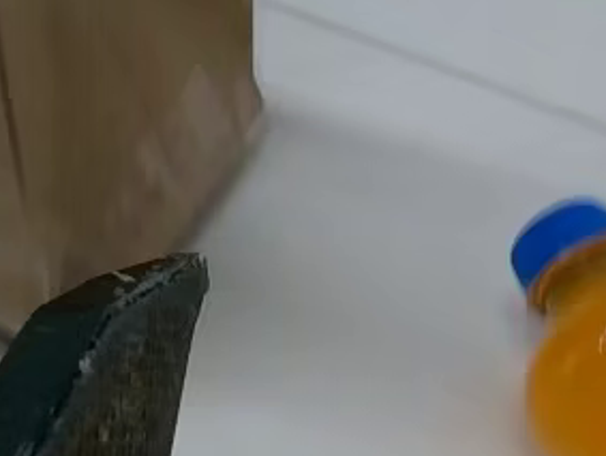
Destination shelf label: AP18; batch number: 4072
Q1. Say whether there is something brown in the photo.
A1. Yes, there is.

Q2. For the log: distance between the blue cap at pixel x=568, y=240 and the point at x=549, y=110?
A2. I'd say 4.1 inches.

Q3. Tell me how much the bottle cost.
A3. Can't tell from the photo.

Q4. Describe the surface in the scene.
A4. It is a smooth, pale white or light grey surface with a thin line running across it.

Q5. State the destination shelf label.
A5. AP18

